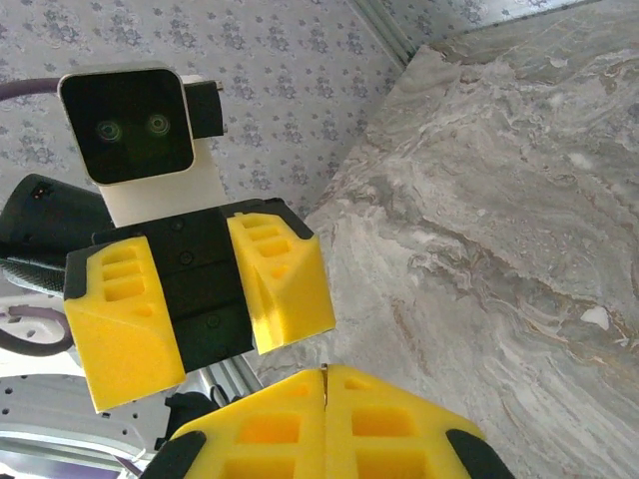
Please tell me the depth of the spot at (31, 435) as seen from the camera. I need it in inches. About 14.5 inches.
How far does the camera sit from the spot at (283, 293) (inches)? About 4.3 inches.
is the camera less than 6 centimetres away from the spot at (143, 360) Nope.
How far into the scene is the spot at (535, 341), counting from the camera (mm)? About 356 millimetres.
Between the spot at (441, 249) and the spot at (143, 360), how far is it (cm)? About 43.8 centimetres.
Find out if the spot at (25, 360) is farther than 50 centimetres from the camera Nope.
